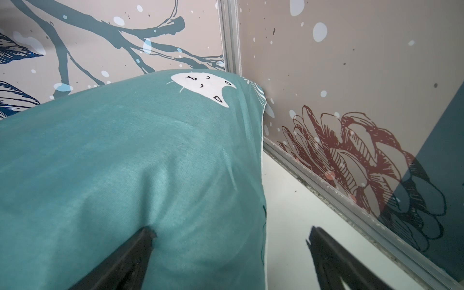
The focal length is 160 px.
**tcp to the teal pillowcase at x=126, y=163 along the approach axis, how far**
0.020m

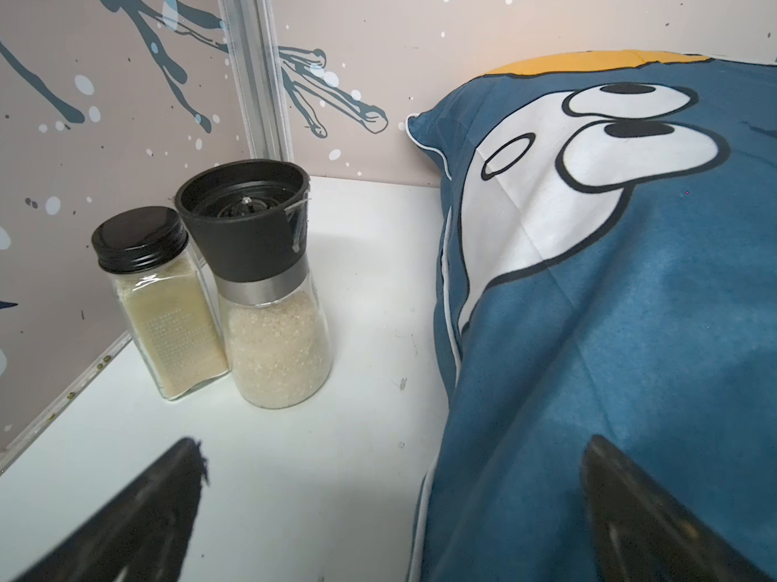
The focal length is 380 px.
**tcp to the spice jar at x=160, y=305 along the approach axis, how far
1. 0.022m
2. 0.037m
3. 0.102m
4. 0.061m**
3

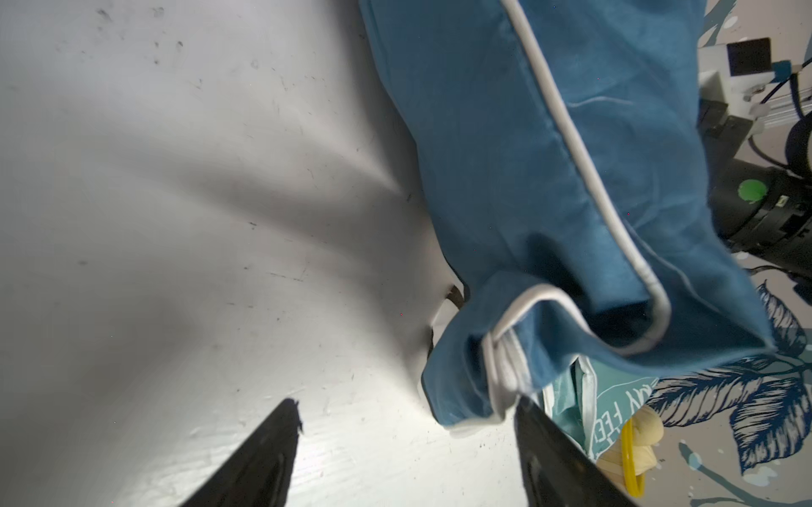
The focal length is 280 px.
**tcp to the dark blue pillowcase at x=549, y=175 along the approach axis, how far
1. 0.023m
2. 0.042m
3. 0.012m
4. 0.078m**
1

